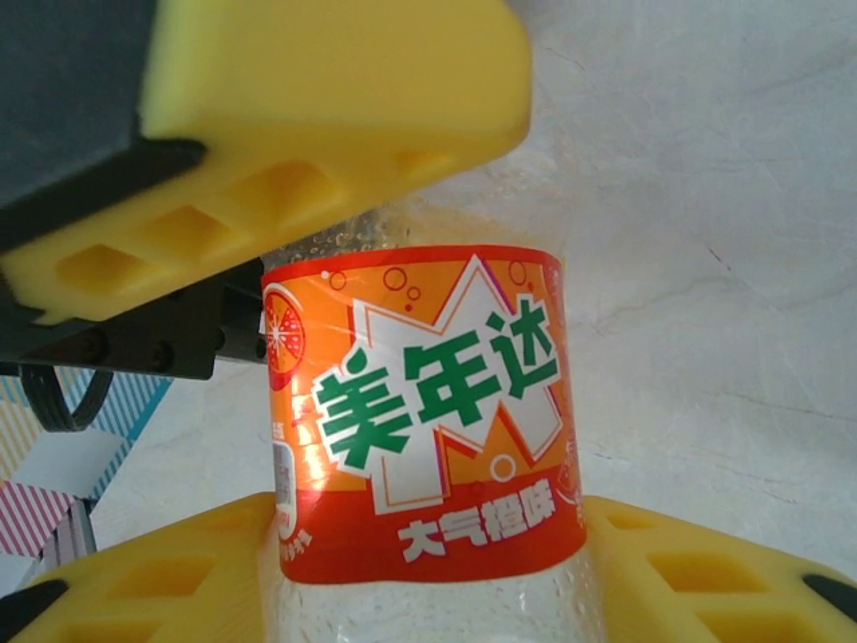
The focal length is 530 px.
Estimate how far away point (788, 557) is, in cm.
6.6
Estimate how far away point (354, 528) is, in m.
0.063
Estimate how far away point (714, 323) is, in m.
0.246
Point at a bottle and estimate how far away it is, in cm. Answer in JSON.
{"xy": [430, 512], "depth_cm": 6.2}
